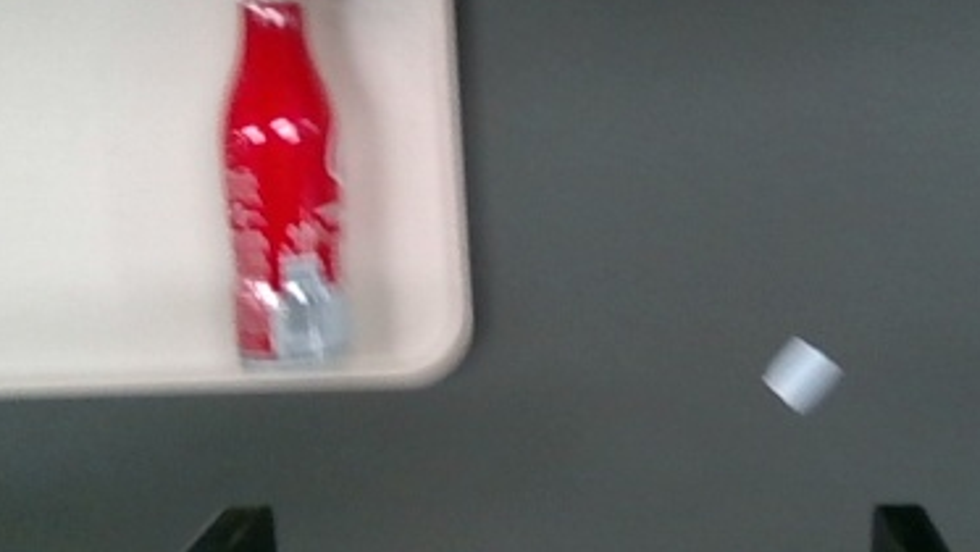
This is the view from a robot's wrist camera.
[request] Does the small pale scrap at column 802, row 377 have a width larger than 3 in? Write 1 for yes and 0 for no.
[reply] 0
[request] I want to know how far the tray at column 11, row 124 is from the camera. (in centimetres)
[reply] Seen from the camera, the tray at column 11, row 124 lies at a depth of 49.9 cm.
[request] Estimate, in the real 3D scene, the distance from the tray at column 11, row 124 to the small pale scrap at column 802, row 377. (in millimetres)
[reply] As the crow flies, the tray at column 11, row 124 to the small pale scrap at column 802, row 377 is 412 mm.
